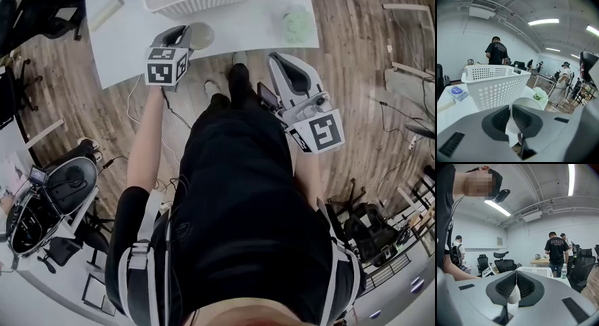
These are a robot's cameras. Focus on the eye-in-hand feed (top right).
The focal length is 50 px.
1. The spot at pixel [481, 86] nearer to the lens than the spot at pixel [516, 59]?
Yes.
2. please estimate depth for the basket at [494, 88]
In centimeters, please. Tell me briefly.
Depth: 13.8 centimetres.
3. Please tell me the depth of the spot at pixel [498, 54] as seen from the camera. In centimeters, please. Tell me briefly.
About 91.2 centimetres from the camera.
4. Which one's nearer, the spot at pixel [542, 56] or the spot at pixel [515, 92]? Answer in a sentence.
The spot at pixel [515, 92] sits closer.
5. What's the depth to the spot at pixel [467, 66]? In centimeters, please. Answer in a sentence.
It's 18.5 centimetres away.
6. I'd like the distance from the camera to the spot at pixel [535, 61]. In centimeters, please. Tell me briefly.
556.4 centimetres, roughly.
